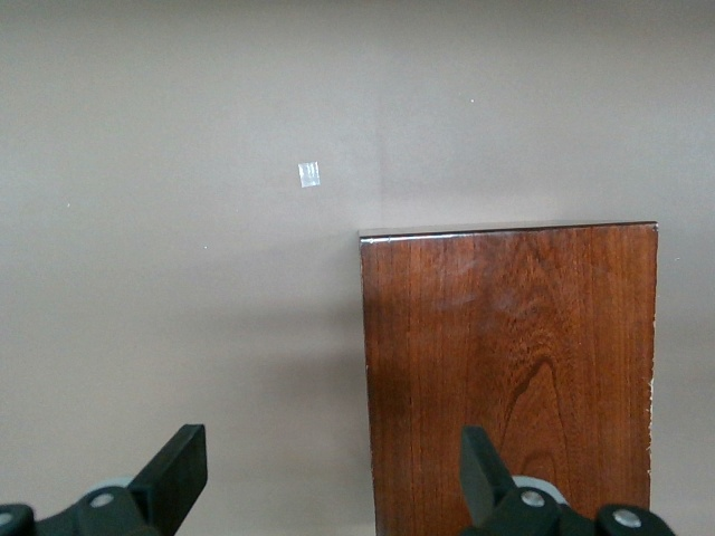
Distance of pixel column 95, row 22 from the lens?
52.7cm.
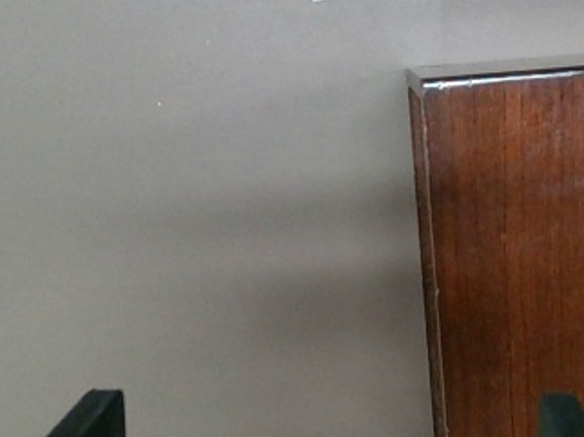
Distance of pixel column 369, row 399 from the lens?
61.6cm.
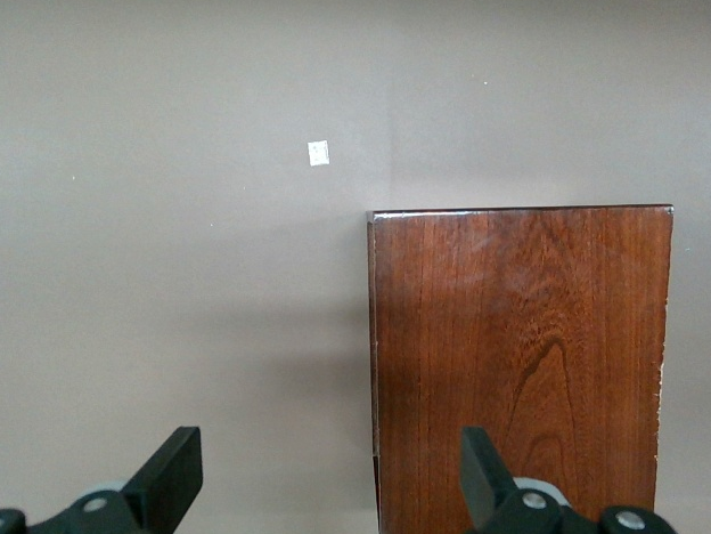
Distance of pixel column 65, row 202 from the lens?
56.3cm.
